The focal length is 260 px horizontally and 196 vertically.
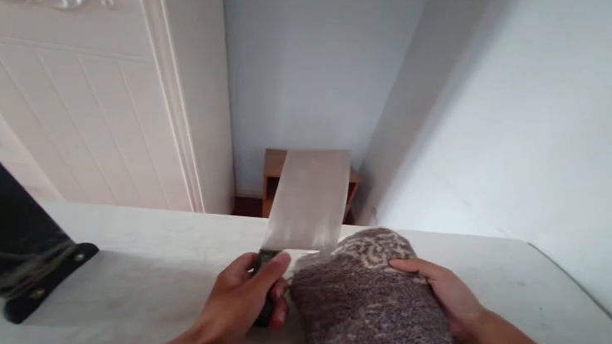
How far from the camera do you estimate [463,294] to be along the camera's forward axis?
8.76 inches

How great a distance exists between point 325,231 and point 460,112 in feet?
2.399

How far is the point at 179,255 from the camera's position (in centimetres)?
33.7

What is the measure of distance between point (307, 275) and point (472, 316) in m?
0.174

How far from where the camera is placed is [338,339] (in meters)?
0.187

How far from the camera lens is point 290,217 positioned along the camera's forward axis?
0.292 metres

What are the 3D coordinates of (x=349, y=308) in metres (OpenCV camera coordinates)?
(0.040, 0.167, 0.209)

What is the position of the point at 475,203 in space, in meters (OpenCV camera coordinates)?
(0.444, 0.106, 0.652)

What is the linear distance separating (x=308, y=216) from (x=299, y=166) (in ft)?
0.298

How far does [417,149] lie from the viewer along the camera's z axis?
3.272ft

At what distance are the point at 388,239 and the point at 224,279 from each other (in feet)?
0.639

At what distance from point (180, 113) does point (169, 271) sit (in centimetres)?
65.9

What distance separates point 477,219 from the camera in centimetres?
63.6

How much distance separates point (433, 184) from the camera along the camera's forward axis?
829mm

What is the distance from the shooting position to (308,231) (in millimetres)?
273

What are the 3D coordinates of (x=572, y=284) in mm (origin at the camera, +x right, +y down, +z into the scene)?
(433, 236, 353)

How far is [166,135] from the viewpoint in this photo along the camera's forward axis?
853mm
